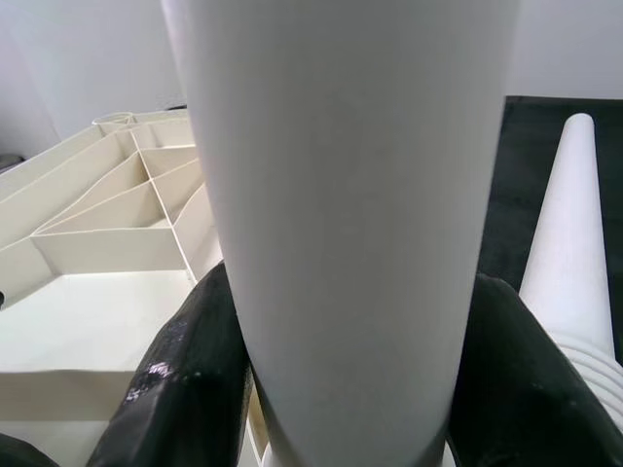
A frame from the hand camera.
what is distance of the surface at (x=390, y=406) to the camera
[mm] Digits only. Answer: 57
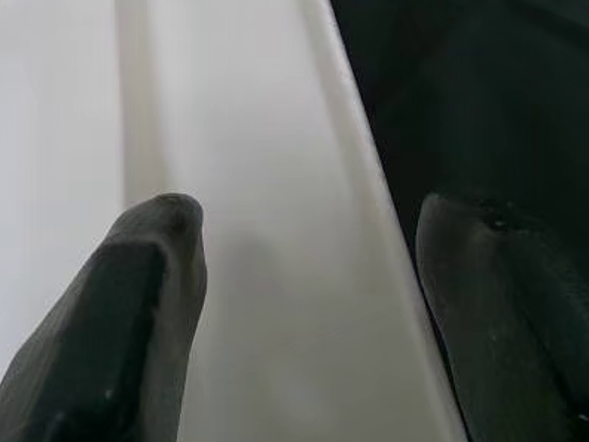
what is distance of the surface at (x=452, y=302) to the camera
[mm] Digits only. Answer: 90
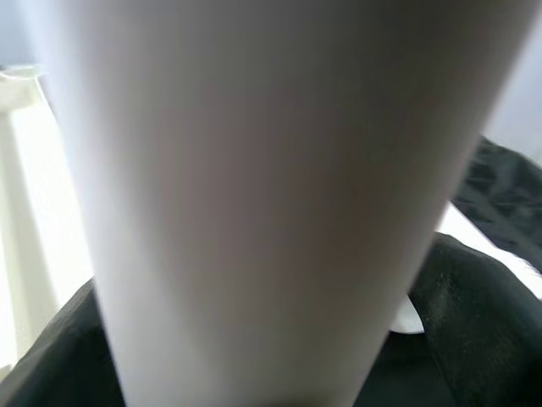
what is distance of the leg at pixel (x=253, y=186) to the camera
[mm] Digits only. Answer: 59
